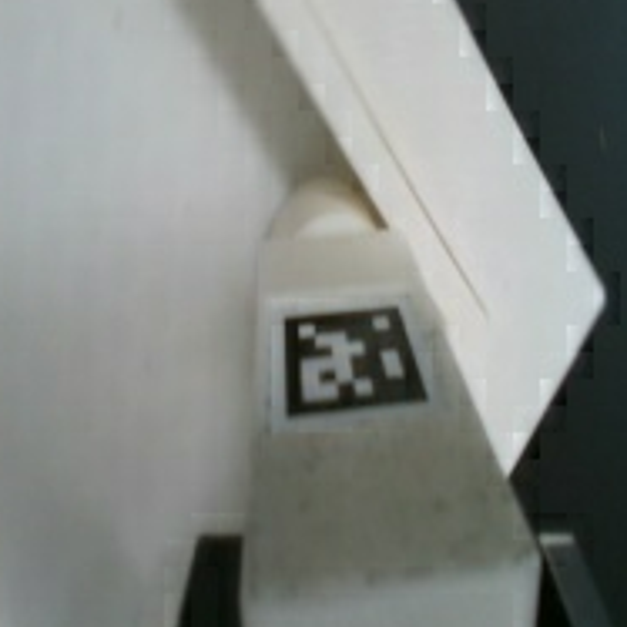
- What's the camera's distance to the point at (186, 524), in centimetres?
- ~15.2 centimetres.
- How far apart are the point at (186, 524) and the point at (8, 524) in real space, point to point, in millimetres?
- ~47 millimetres.
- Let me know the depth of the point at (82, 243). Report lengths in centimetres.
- ~13.6 centimetres.
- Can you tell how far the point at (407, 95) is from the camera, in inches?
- ~4.3 inches.
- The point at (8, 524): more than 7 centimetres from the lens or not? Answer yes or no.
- Yes.
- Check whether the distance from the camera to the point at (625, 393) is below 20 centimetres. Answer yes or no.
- Yes.
